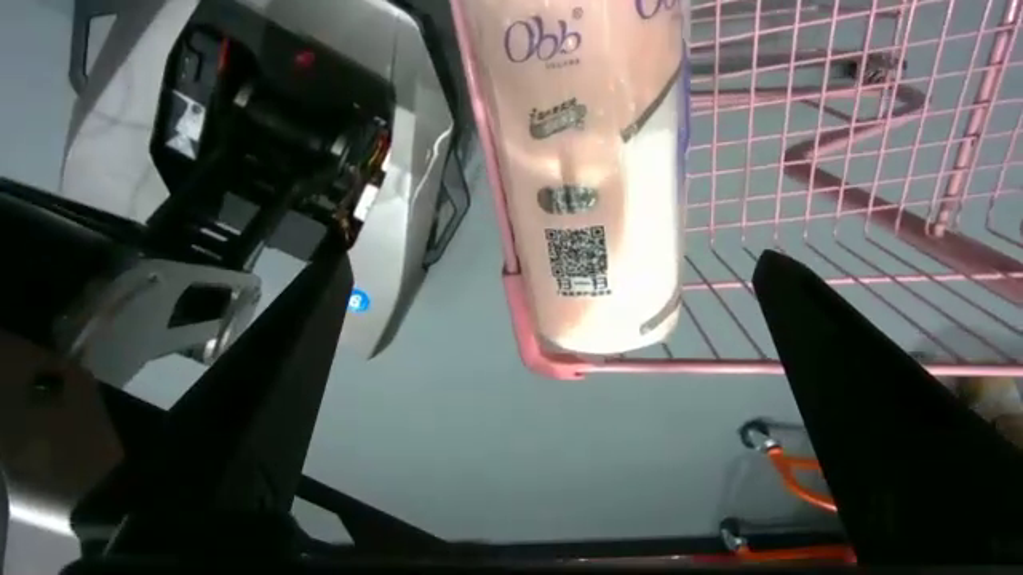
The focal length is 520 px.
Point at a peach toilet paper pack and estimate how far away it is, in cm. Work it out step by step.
Position in the image: (582, 160)
Opposite edges: (498, 178), (683, 175)
Size in pixels = √((683 − 498)² + (178 − 175)²) = 185 px
True size ≈ 8.1 cm
Distance = focal length × true size / size in pixels = 520 × 8.1 / 185 = 22.8 cm
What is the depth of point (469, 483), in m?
1.49
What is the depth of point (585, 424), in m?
1.28
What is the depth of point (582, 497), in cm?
149.2
